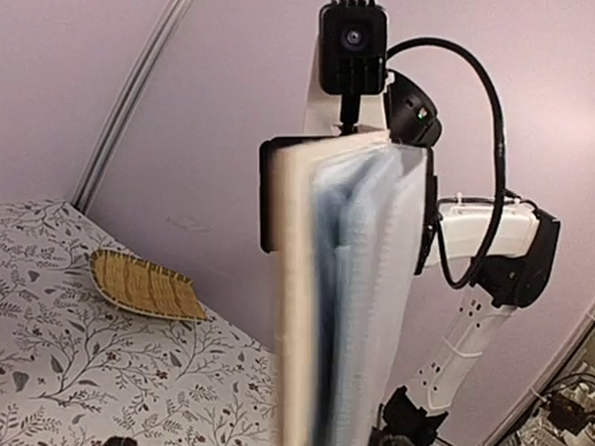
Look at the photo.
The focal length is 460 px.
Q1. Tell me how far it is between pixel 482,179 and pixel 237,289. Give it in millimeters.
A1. Around 521 millimeters

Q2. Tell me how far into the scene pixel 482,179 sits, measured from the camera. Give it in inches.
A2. Around 31.1 inches

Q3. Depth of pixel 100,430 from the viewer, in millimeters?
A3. Around 435 millimeters

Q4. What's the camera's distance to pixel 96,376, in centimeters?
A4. Around 50.8 centimeters

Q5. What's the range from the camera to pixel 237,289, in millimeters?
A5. Around 909 millimeters

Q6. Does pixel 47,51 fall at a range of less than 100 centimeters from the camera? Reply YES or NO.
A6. YES

